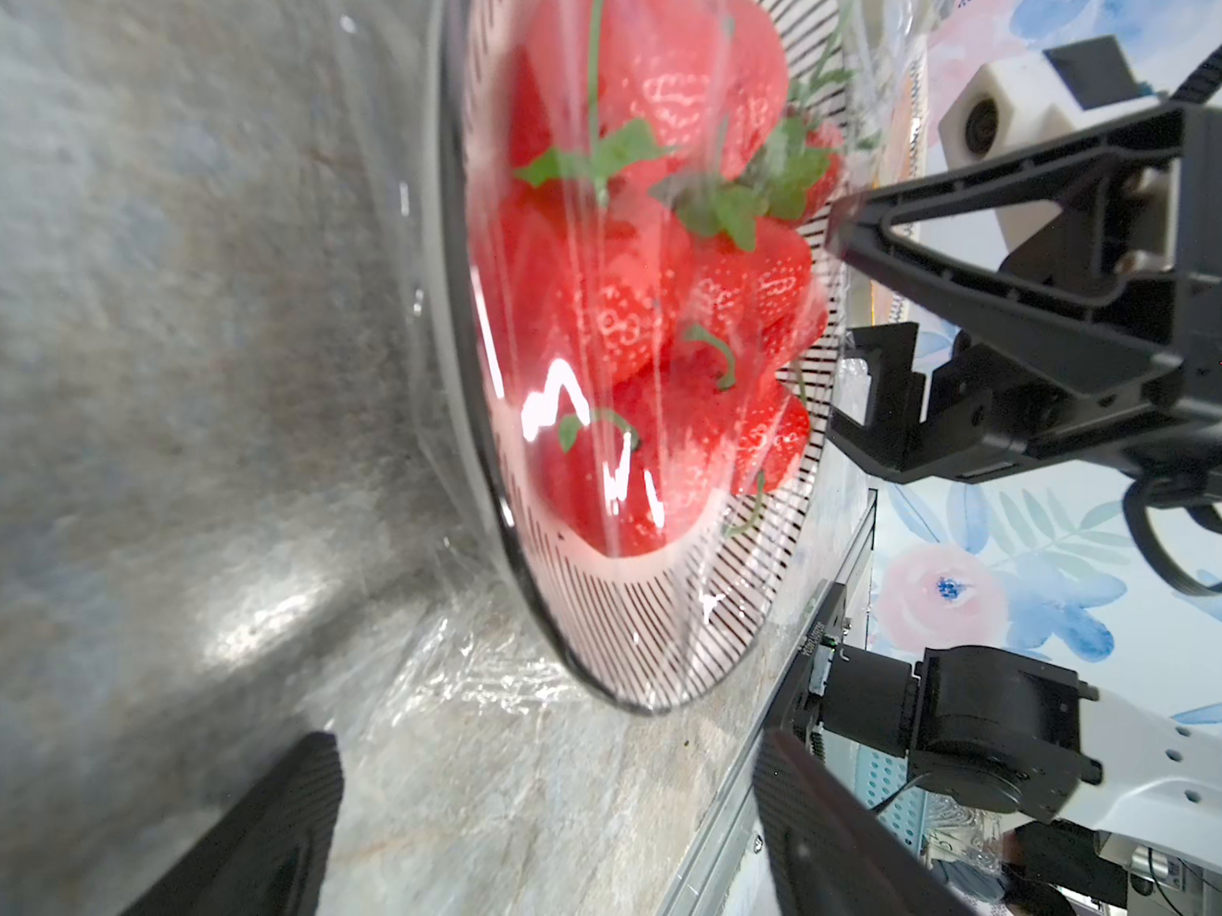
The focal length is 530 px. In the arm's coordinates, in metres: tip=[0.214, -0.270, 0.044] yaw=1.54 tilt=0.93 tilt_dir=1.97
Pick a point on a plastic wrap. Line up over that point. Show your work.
Plastic wrap: pixel (484, 673)
Spot straight below the gripper: (439, 687)
Offset right in the picture ≈ 0.014 m
Offset up in the picture ≈ -0.003 m
Picture right, in the arm's axes = (cos(yaw), sin(yaw)) = (cos(1.54), sin(1.54)) = (0.031, 1.000)
Picture up, in the arm's axes = (-sin(yaw), cos(yaw)) = (-1.000, 0.031)
Move = offset right · picture right + offset up · picture up = 0.014 · (0.031, 1.000) + (-0.003) · (-1.000, 0.031) = (0.003, 0.014) m
Target = tip + move = (0.214, -0.270) + (0.003, 0.014) = (0.217, -0.256) m
Distance to move = √(0.003² + 0.014²) = 0.014 m
Lined up to begin with (within 0.02 m)? 0.014 < 0.02, so yes
